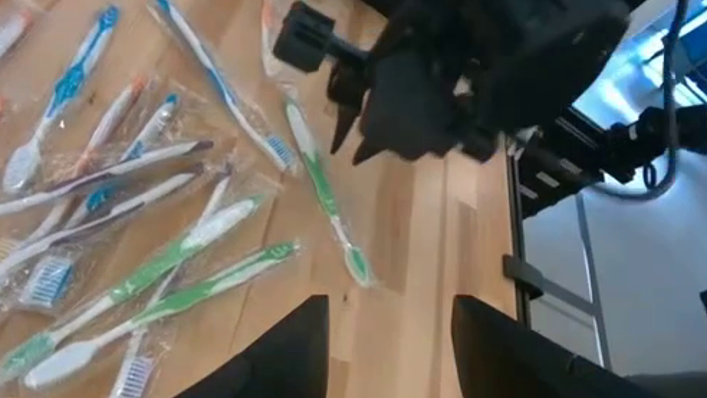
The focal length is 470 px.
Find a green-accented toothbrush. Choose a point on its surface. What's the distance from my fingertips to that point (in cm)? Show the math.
Where the fingertips would meet: pixel (399, 308), depth ≈ 11.0 cm
Green-accented toothbrush: pixel (74, 357), depth ≈ 25.0 cm
Forward = object depth − fingertip depth = 25.0 − 11.0 = 14.0 cm
Right of the fingertips ≈ -16.3 cm
Down from the fingertips ≈ 5.1 cm
Total distance = √(forward² + right² + down²) = √(14.0² + (-16.3)² + 5.1²) = 22.1 cm
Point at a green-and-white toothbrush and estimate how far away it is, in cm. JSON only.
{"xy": [211, 227], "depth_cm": 31.6}
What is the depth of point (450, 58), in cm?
28.0
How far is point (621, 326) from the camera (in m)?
2.152
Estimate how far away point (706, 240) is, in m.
3.189
